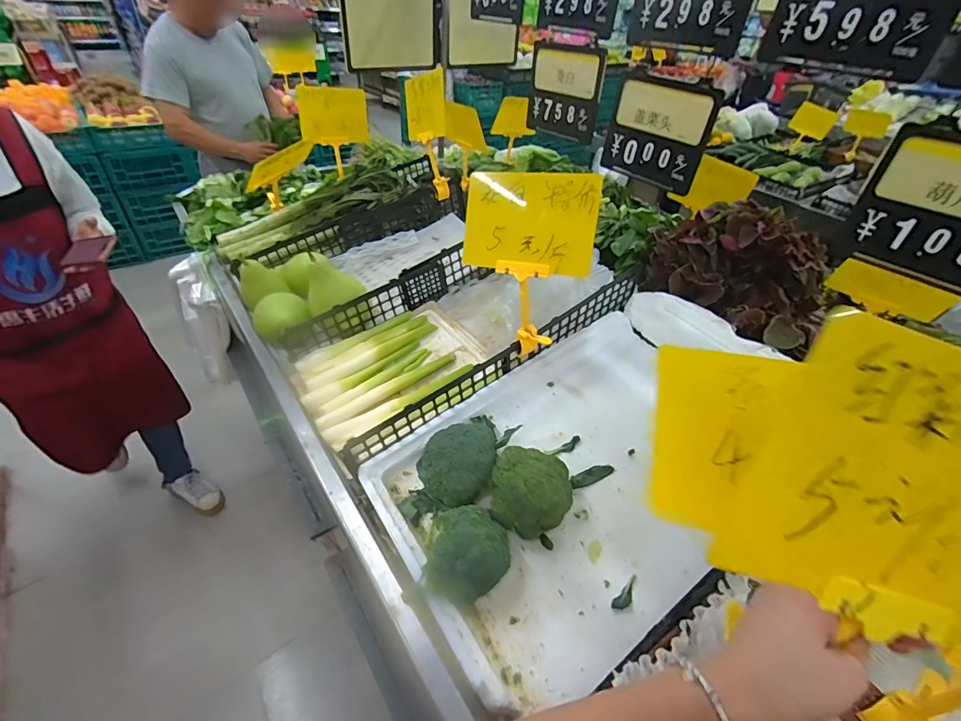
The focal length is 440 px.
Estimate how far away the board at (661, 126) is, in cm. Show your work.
Opposite edges: (675, 81), (643, 181)
Real span ≈ 22.1 cm
Span in pixels = √((675 - 643)² + (181 - 81)²) = 105 px
Distance = focal length × real span / span in pixels = 440 × 22.1 / 105 = 92.6 cm
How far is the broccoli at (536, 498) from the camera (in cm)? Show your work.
Opposite edges: (531, 447), (531, 539)
Real span ≈ 12.0 cm
Span in pixels = 539 - 447 = 92 px
Distance = focal length × real span / span in pixels = 440 × 12.0 / 92 = 57.4 cm
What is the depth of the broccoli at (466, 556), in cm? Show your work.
Opposite edges: (465, 505), (465, 606)
Real span ≈ 12.4 cm
Span in pixels = 606 - 505 = 101 px
Distance = focal length × real span / span in pixels = 440 × 12.4 / 101 = 54.0 cm
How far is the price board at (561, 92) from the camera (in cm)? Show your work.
Opposite edges: (574, 45), (563, 137)
Real span ≈ 22.8 cm
Span in pixels = √((574 - 563)² + (137 - 45)²) = 93 px
Distance = focal length × real span / span in pixels = 440 × 22.8 / 93 = 107.9 cm
